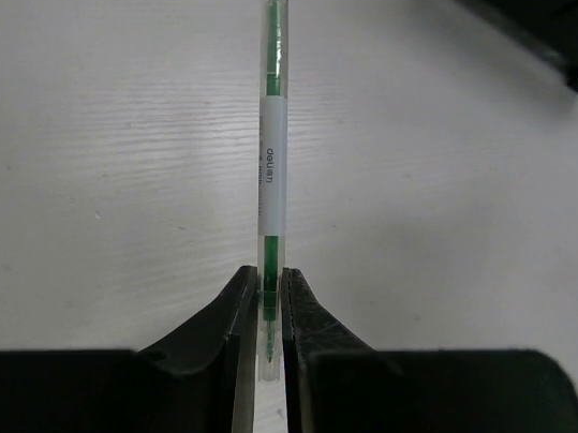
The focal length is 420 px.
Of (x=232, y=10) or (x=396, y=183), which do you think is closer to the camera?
(x=232, y=10)

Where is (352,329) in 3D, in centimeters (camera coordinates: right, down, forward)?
(3.7, 6.7, 24.6)

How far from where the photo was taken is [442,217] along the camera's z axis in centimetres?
28.1

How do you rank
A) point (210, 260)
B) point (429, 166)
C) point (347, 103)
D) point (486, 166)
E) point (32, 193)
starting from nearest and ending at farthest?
point (32, 193) → point (210, 260) → point (347, 103) → point (429, 166) → point (486, 166)

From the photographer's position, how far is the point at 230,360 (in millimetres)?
70

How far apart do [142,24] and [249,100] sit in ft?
0.21

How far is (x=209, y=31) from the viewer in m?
0.23

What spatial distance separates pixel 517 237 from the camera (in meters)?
0.31

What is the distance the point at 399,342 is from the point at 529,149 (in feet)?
0.61

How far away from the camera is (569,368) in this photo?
1.051 feet

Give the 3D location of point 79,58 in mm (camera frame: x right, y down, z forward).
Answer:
(-100, -75, 200)

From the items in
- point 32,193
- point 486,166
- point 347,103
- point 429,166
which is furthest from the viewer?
point 486,166

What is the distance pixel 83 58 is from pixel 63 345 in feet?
0.44

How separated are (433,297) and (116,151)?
0.686 ft

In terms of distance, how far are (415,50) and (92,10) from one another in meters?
0.20

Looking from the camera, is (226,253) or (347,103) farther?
(347,103)

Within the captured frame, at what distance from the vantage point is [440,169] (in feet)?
0.93

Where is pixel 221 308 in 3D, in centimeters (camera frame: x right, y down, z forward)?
(-1.6, 2.2, 10.2)

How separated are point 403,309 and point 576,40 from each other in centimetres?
22.8

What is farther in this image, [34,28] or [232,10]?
[232,10]

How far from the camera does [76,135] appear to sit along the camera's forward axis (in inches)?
7.73

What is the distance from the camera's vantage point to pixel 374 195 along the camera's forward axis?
0.857 feet

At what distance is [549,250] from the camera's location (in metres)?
0.32
